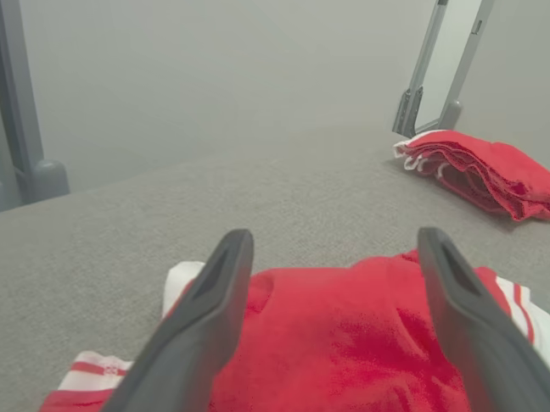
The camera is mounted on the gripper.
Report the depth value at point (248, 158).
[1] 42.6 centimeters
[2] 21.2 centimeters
1
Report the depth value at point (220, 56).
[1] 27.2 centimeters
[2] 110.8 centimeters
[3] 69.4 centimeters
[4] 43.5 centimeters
3
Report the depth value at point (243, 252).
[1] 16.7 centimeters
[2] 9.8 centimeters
2
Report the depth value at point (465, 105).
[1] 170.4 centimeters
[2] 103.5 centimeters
2
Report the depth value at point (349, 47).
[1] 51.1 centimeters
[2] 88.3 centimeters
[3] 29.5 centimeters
2
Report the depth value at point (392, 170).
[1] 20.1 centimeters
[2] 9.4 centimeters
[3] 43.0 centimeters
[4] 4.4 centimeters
3
